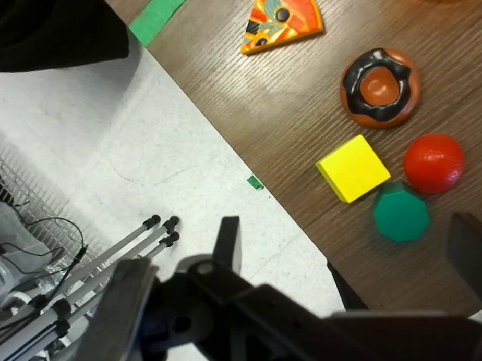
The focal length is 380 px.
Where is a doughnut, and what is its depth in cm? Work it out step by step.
Pixel: (379, 87)
Edges: (341, 83), (420, 93)
Apparent size = √((420 - 341)² + (93 - 83)²) = 80 px
Physical size ≈ 5.8 cm
Distance = focal length · physical size / apparent size = 380 · 5.8 / 80 = 27.6 cm
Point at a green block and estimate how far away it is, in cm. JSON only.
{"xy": [401, 214], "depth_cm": 28.3}
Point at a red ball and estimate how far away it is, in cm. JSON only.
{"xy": [435, 163], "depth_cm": 27.4}
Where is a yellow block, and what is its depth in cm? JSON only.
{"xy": [353, 170], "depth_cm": 29.7}
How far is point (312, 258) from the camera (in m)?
1.10
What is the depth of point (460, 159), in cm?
27.2
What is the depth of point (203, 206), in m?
1.15
